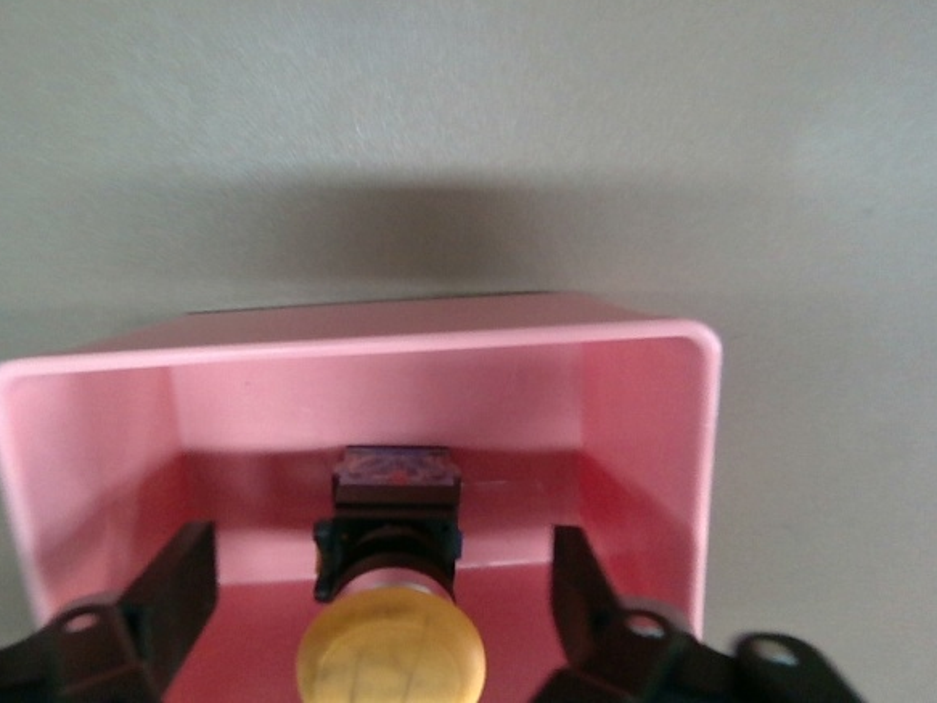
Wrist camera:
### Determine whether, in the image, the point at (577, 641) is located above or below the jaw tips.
Below.

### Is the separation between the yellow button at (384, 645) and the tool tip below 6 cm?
Yes.

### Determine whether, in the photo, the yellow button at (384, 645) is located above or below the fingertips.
Below.

